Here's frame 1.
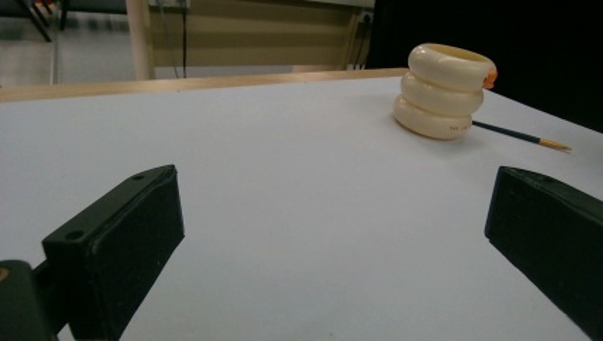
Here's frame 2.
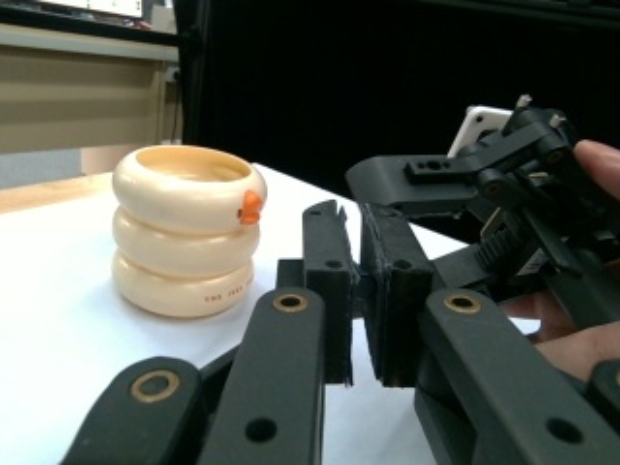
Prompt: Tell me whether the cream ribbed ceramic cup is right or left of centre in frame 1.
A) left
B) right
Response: B) right

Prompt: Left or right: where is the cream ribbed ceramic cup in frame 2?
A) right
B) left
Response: B) left

